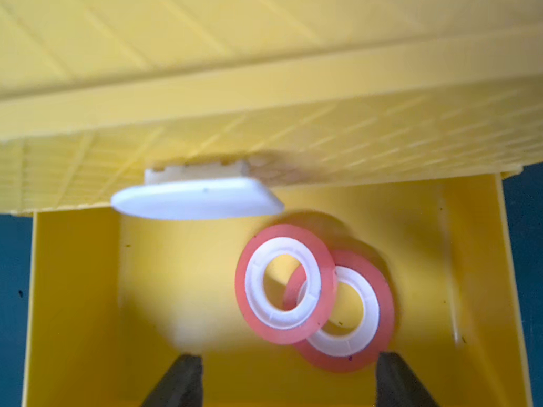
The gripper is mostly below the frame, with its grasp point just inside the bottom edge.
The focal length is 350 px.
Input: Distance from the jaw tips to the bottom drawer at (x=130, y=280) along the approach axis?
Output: Roughly 8.9 centimetres.
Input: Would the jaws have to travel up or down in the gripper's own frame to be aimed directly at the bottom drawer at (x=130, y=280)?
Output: Down.
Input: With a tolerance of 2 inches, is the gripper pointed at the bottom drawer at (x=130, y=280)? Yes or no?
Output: no
